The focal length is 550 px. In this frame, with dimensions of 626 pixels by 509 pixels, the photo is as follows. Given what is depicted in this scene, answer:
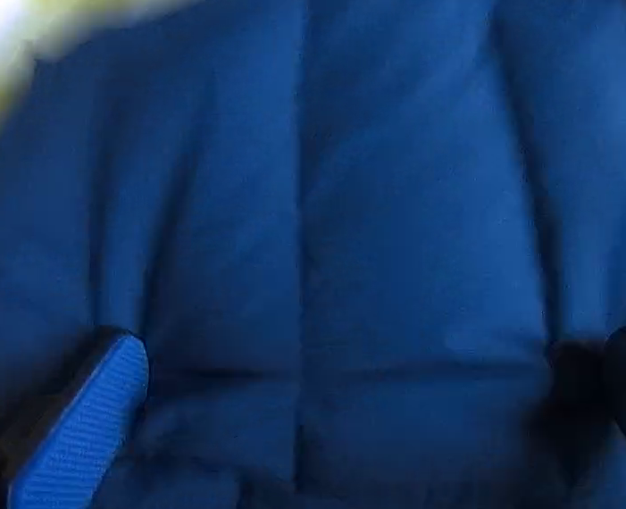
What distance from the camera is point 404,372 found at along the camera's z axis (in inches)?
4.04

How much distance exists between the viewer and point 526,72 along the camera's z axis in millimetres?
138

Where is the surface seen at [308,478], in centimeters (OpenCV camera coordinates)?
(-0.2, 4.1, 9.6)

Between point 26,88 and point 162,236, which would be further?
point 26,88

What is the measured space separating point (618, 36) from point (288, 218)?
0.13 m

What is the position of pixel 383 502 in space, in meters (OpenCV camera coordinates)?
(0.012, 0.045, 0.093)

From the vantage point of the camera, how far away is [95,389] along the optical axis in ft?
0.30

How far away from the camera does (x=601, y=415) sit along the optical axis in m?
0.10

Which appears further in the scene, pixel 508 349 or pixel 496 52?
pixel 496 52

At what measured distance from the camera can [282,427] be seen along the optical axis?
10.0 cm

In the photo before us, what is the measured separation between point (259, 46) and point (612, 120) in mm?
99

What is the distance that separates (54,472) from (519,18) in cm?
16.8

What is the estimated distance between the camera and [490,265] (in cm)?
11.1

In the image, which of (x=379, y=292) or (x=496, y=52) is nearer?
(x=379, y=292)

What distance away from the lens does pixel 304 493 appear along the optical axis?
95mm

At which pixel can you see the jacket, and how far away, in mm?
(422, 149), 124 mm

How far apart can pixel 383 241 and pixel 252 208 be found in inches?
1.14

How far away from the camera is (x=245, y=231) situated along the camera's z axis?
0.381 ft
